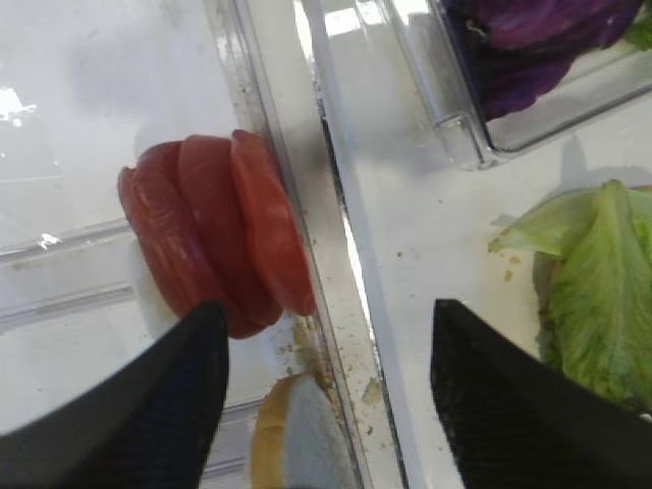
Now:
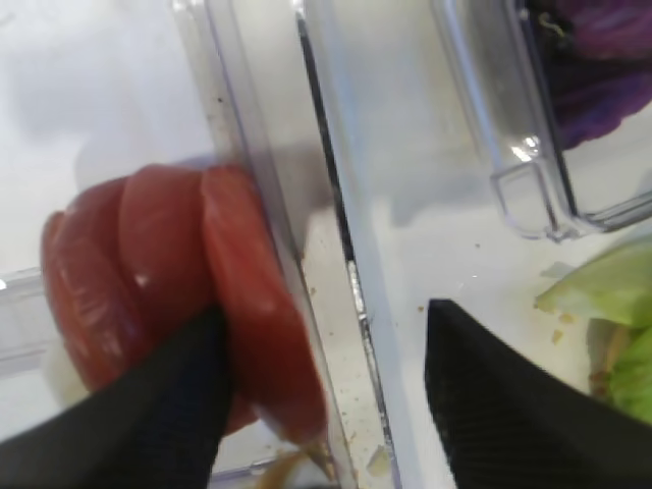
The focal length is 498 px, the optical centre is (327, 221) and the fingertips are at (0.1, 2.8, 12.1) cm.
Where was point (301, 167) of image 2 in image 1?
[303, 141]
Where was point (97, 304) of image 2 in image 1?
[167, 211]
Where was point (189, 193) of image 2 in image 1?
[225, 154]
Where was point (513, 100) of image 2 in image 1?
[452, 84]
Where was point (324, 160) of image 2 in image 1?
[320, 125]
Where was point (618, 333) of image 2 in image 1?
[554, 266]
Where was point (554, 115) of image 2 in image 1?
[476, 89]
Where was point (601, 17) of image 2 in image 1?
[506, 21]
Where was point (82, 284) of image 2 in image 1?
[155, 200]
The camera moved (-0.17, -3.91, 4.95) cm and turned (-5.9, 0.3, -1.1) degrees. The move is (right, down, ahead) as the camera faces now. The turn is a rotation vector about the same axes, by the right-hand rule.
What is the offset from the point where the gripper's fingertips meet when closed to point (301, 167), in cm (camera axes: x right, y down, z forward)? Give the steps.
Same point in image 1: (303, 141)
Lens distortion: small
Without the rotation = (303, 141) rotated by (5.9, -0.3, 1.1) degrees = (302, 87)
Disparity in y = 87 - 167 = -80 px
Pixels from centre = 87 - 221 = -134 px
Depth = (focal length × move down - pixels from centre × move ahead) / disparity = (498 × (-3.91) - (-134) × 4.95) / (-80) = (-1947.18 - (-663.3)) / (-80) = -1283.88 / (-80) = 16.0 cm
Right of the camera = (x - centre x) × depth / focal length = (301 - 327) × 16.0 / 498 = -0.8 cm
Down from the camera = (y - centre y) × depth / focal length = (167 - 221) × 16.0 / 498 = -1.7 cm
Offset = (right, down, depth) - fingertips = (-0.8, -1.7, 16.0) - (0.1, 2.8, 12.1) = (-0.9, -4.5, 3.9) cm
Would closing now pinch that exact spot? no
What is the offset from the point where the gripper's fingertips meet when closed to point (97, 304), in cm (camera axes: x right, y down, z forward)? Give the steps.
Same point in image 1: (167, 211)
Lens distortion: small
Without the rotation = (167, 211) rotated by (5.9, -0.3, 1.1) degrees = (164, 156)
Disparity in y = 156 - 304 = -148 px
Pixels from centre = 156 - 221 = -65 px
Depth = (focal length × move down - pixels from centre × move ahead) / disparity = (498 × (-3.91) - (-65) × 4.95) / (-148) = (-1947.18 - (-321.75)) / (-148) = -1625.43 / (-148) = 11.0 cm
Right of the camera = (x - centre x) × depth / focal length = (97 - 327) × 11.0 / 498 = -5.1 cm
Down from the camera = (y - centre y) × depth / focal length = (304 - 221) × 11.0 / 498 = 1.8 cm
Offset = (right, down, depth) - fingertips = (-5.1, 1.8, 11.0) - (0.1, 2.8, 12.1) = (-5.2, -1.0, -1.1) cm
Would closing now pinch that exact spot? no
